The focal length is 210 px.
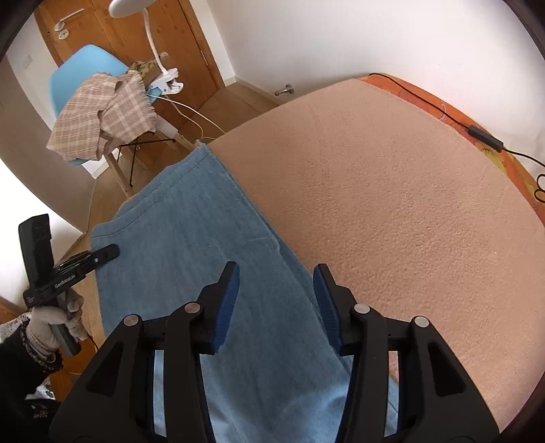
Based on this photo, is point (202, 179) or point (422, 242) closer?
point (422, 242)

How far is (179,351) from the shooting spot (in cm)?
5.2

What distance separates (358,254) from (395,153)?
0.134m

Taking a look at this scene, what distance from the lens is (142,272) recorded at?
7.69 inches

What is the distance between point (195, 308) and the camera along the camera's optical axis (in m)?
0.073

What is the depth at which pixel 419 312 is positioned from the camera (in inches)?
4.88

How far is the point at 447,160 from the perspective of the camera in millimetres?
185

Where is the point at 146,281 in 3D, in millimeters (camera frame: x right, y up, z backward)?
(-137, -70, -188)

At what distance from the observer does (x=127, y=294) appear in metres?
0.183

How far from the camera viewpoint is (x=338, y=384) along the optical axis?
0.107m

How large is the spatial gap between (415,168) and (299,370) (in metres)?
0.227

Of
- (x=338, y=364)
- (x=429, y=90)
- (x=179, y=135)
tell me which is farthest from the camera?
(x=179, y=135)

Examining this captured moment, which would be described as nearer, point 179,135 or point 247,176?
point 247,176

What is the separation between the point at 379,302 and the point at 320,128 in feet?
0.723

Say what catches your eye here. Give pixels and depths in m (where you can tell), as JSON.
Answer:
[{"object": "blue chair", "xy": [78, 68]}, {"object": "peach blanket", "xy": [391, 190], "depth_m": 0.186}, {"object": "plaid cloth", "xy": [102, 112]}]

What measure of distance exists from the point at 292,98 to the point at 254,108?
28.4 centimetres

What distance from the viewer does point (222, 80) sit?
1.272 meters

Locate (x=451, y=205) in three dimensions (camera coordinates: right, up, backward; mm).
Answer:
(182, 11, -159)
